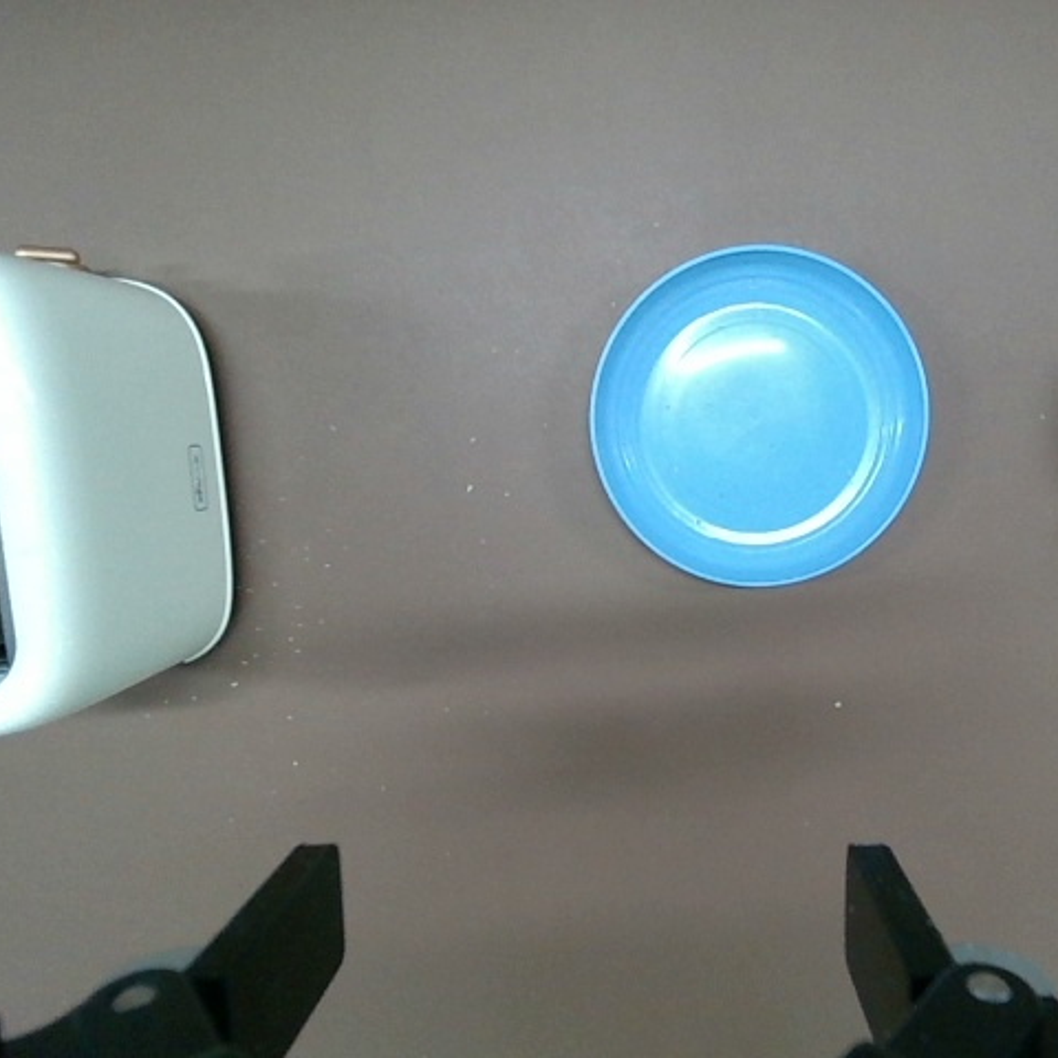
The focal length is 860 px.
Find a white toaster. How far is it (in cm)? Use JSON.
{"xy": [82, 494], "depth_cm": 38.7}
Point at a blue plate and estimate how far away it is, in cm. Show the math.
Position in the image: (759, 406)
Endpoints: (759, 247), (759, 585)
Size in the image = 585 - 247 = 338 px
Actual size ~ 19.7 cm
Distance = focal length * actual size / size in the image = 860 * 19.7 / 338 = 50.1 cm
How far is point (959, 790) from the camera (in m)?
0.56
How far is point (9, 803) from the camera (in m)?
0.56
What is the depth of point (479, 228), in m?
0.51
